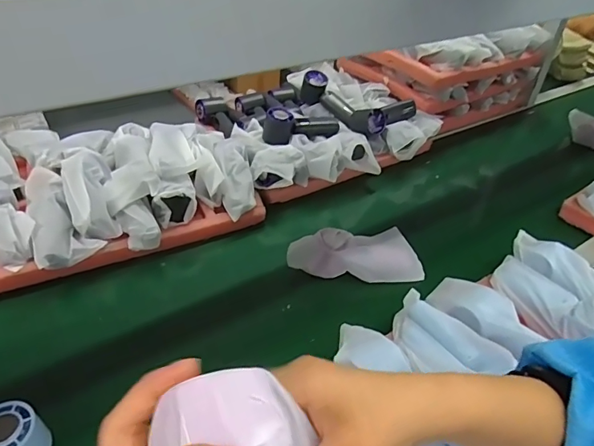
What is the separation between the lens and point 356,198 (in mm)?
900

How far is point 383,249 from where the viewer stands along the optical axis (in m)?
0.685

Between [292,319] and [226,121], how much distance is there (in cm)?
50.5

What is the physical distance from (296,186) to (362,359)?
410 millimetres

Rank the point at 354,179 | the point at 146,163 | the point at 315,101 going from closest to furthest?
1. the point at 146,163
2. the point at 354,179
3. the point at 315,101

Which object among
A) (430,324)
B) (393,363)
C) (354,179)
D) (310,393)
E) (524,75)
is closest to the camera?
(310,393)

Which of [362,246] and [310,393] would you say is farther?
[362,246]

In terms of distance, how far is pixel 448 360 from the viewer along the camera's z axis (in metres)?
0.482

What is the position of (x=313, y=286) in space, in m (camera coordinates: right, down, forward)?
(0.025, 0.093, 0.655)

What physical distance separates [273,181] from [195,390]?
60.4 centimetres

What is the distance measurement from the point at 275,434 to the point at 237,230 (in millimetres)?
560

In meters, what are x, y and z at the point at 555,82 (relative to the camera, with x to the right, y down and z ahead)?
(0.838, -0.453, 1.431)

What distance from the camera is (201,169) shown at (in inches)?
29.77

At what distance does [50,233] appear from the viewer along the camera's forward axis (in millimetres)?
615

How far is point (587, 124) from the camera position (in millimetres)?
1022

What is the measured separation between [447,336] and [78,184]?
21.59 inches

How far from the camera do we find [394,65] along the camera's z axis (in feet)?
3.350

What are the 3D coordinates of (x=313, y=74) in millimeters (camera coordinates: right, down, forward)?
(35, -321, 959)

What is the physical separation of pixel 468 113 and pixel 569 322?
2.234 ft

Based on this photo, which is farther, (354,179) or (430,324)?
(354,179)

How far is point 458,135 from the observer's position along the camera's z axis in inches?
43.95

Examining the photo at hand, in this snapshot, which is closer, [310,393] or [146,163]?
[310,393]

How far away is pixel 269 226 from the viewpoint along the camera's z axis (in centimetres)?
83.7
